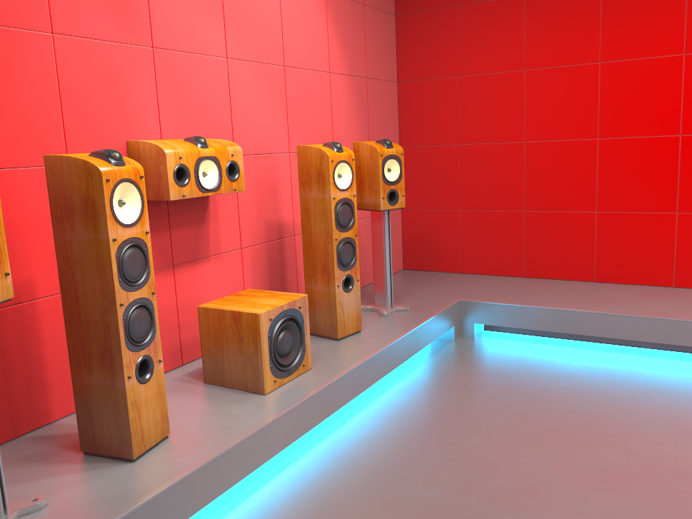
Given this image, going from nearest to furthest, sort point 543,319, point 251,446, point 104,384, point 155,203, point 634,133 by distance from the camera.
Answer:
1. point 104,384
2. point 251,446
3. point 155,203
4. point 543,319
5. point 634,133

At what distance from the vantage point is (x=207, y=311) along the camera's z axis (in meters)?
2.78

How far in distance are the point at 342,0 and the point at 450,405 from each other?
107 inches

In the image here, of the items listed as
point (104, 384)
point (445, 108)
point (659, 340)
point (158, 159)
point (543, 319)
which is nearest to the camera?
point (104, 384)

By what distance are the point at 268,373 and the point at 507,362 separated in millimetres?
1594

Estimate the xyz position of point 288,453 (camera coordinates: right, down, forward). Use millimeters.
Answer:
(-243, 826, 2700)

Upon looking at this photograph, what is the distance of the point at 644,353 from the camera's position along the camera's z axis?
371 cm

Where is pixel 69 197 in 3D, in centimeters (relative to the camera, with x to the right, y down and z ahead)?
(-89, -20, 205)

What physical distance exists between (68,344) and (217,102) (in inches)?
61.0

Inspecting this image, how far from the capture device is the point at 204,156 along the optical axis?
9.62 feet

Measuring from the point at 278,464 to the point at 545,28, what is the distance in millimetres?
3400

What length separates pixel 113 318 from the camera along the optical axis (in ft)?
6.81

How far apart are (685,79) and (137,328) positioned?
3638 mm

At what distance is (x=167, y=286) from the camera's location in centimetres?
300

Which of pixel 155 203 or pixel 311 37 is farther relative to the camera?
pixel 311 37

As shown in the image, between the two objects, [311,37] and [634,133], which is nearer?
[311,37]

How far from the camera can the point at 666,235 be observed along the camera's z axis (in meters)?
4.17

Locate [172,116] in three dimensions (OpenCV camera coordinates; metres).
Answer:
(-0.81, -0.67, 2.97)

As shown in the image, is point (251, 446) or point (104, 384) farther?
point (251, 446)

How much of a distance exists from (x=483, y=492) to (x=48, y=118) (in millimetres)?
2162

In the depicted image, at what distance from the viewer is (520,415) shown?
9.69ft

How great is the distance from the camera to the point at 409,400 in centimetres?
320

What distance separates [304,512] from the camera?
7.42ft
